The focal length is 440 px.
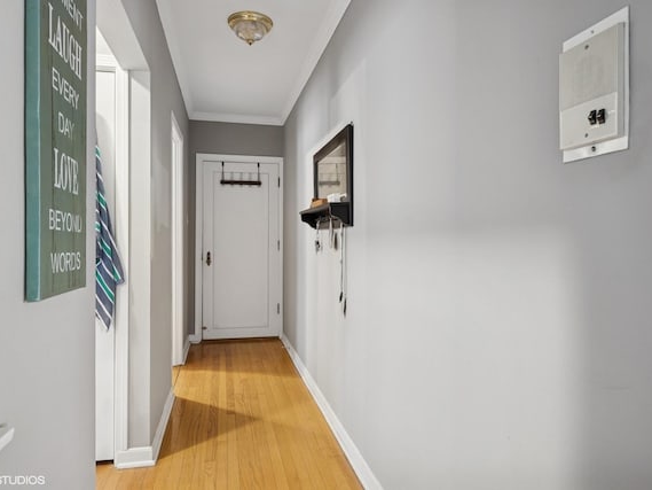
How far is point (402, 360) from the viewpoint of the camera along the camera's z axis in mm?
1753

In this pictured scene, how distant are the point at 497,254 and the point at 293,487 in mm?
1606

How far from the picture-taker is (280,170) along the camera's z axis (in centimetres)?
497

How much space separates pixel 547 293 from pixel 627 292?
196 mm

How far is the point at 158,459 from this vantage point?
2353 mm

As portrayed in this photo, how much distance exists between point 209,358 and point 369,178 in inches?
114

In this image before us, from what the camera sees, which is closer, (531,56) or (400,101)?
(531,56)

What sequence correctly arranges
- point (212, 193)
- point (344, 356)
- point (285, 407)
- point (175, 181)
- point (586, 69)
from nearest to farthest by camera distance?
1. point (586, 69)
2. point (344, 356)
3. point (285, 407)
4. point (175, 181)
5. point (212, 193)

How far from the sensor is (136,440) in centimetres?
228

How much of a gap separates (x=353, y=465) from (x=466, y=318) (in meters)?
1.37

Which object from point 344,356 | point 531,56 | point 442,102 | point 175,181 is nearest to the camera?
point 531,56

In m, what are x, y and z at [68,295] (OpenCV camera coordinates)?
(-0.67, 0.13, 1.11)

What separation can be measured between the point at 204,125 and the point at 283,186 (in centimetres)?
108

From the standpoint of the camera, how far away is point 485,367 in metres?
1.23

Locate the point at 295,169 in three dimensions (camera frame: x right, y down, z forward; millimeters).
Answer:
(-300, -728, 4186)

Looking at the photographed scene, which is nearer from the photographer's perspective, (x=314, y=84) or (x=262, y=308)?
(x=314, y=84)

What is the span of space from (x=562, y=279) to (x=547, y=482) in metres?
0.47

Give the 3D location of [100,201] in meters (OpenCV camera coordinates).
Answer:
(-1.12, -0.22, 2.13)

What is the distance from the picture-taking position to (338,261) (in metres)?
2.64

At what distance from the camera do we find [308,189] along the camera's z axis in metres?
3.55

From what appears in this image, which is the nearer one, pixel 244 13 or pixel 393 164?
pixel 393 164

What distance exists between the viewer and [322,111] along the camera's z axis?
306 centimetres

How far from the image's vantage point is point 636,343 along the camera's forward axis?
0.79 meters
